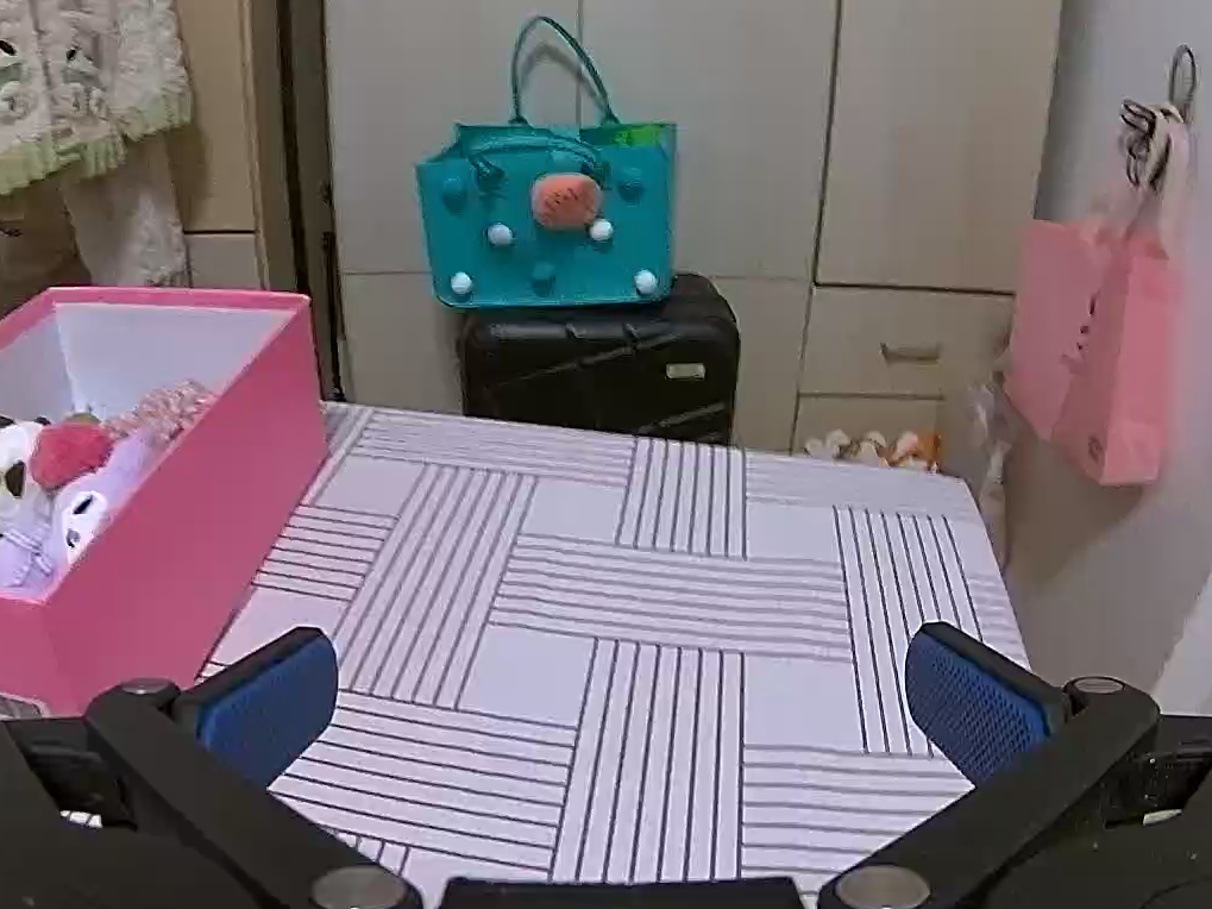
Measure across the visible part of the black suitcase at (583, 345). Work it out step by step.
True span ≈ 34.9 cm
Edge pixels: (460, 331), (738, 363)
Span in pixels = √((738 − 460)² + (363 − 331)²) = 280 px
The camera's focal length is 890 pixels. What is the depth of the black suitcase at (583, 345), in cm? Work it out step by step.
Depth = focal length × true span / span in pixels = 890 × 34.9 / 280 = 110.9 cm
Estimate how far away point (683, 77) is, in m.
1.132
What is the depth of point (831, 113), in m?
1.161
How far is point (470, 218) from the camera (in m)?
1.031
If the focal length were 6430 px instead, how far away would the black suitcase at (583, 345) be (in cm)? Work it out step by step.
Depth = focal length × true span / span in pixels = 6430 × 34.9 / 280 = 801.5 cm
